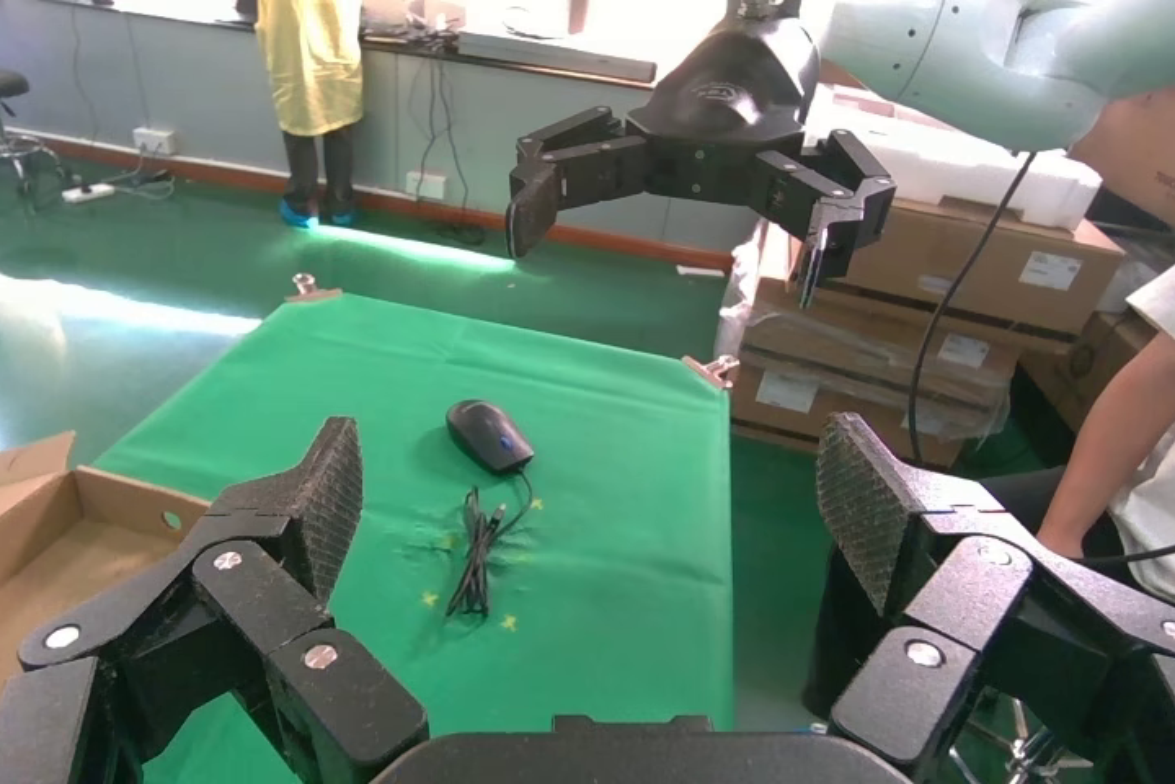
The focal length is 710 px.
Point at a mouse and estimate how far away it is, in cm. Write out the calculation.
Location: (492, 435)
Edge pixels: (469, 456), (509, 416)
Size in the image = √((509 − 469)² + (456 − 416)²) = 57 px
Real size ≈ 6.1 cm
Distance = focal length × real size / size in the image = 710 × 6.1 / 57 = 76.0 cm
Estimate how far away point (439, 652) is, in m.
0.521
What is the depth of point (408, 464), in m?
0.702
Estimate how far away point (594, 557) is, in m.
0.620
